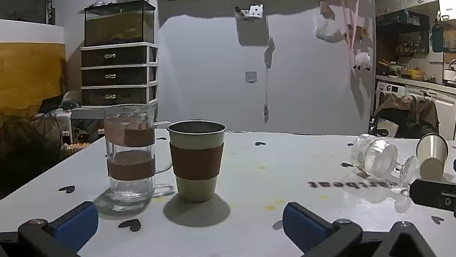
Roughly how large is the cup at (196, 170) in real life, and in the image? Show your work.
Actual span ≈ 12.0 cm
Edges: (196, 120), (196, 201)
Span in pixels = 201 - 120 = 81 px
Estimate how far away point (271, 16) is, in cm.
121.9
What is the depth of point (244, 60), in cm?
130.1
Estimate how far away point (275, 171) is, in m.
0.502
